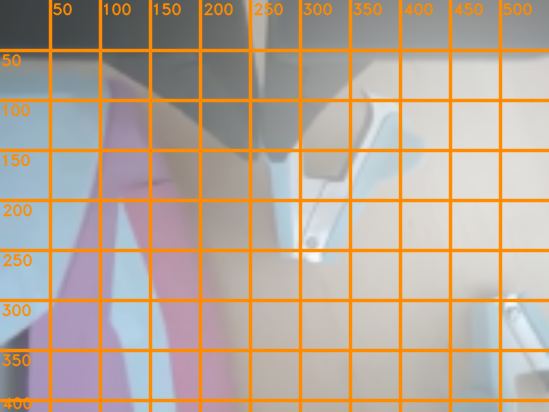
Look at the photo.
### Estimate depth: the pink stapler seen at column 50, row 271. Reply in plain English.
About 3.5 in.

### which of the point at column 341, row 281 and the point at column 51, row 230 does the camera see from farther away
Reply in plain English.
The point at column 341, row 281, it's more distant.

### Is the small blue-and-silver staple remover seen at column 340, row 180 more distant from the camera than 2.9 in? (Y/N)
Y

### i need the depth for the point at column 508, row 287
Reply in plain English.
5.8 in or so.

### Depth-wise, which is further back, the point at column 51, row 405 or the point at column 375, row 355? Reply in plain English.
The point at column 375, row 355 is more distant.

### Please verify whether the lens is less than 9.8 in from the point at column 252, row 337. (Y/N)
Y

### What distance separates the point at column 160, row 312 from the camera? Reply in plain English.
Around 3.8 in.

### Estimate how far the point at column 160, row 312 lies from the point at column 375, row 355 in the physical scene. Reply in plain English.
~3.2 in

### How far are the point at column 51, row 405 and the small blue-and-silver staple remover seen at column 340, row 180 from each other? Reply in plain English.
roughly 3.8 in

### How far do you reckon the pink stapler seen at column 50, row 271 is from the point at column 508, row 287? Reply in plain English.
Close to 5.9 in.

